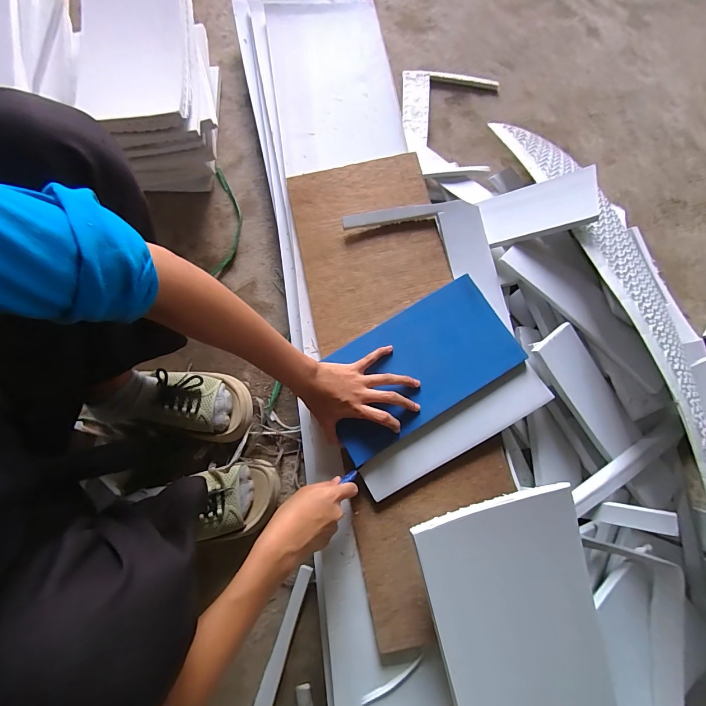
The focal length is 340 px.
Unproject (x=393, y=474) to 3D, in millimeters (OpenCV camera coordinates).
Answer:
(54, 164, 458)

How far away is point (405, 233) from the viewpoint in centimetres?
54.7

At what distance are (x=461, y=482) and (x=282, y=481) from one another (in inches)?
10.74

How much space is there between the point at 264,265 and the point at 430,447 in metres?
0.424

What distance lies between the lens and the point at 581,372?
0.488 metres

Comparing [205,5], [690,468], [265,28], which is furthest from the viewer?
[205,5]

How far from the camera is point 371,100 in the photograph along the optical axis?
61.5cm

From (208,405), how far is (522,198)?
577 millimetres

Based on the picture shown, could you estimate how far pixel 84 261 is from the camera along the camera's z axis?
0.204m

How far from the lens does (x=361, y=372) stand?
0.465 m

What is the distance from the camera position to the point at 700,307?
0.632 metres

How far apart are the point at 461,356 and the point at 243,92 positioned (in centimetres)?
70.3

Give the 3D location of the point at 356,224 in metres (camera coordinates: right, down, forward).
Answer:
(0.006, -0.203, 0.538)

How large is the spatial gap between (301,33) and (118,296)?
0.726 meters

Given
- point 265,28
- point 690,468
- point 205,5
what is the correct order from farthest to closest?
1. point 205,5
2. point 265,28
3. point 690,468

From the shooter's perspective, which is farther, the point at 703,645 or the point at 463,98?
the point at 463,98

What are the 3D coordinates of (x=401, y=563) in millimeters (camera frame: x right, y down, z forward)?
(63, 276, 446)

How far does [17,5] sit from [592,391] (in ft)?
3.842

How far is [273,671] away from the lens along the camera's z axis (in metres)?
0.492

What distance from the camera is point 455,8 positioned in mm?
785

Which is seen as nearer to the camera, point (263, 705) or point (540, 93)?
point (263, 705)

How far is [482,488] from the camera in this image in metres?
0.470

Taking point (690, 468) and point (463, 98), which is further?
point (463, 98)
